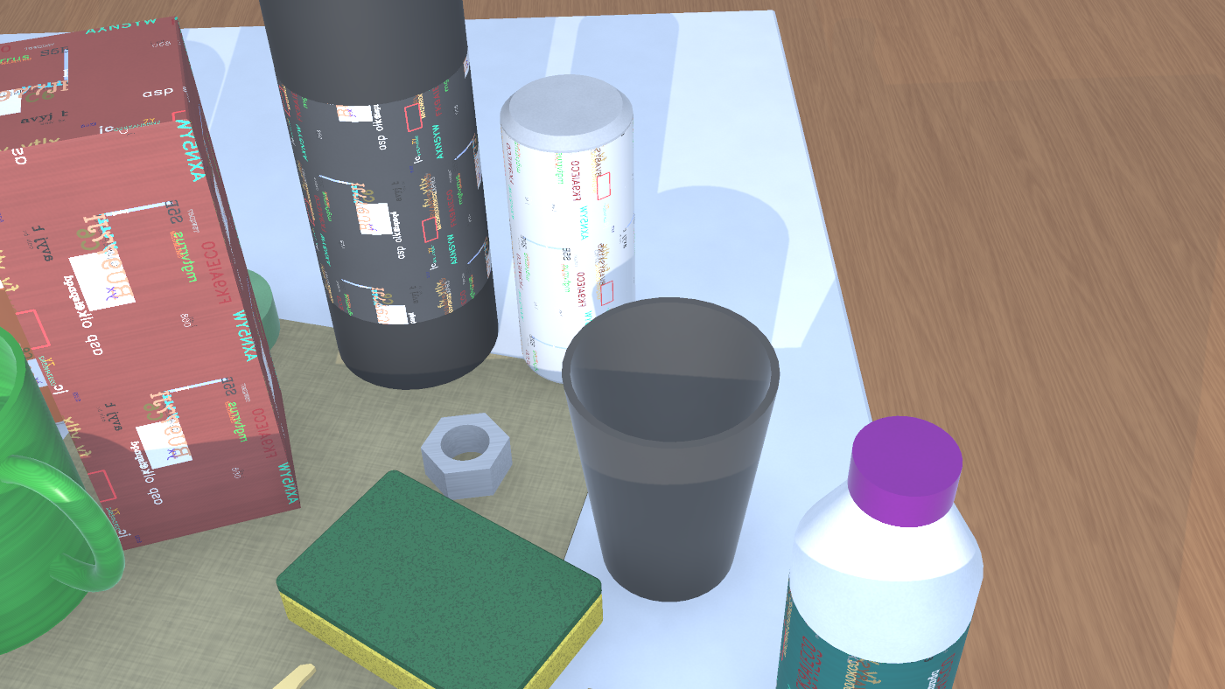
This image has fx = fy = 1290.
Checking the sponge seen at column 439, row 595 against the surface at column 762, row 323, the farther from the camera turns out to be the surface at column 762, row 323.
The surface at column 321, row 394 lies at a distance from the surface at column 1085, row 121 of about 1.871 metres.
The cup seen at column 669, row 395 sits 0.500 metres from the camera.
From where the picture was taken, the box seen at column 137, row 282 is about 0.439 metres away.
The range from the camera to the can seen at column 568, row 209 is 0.512 metres.
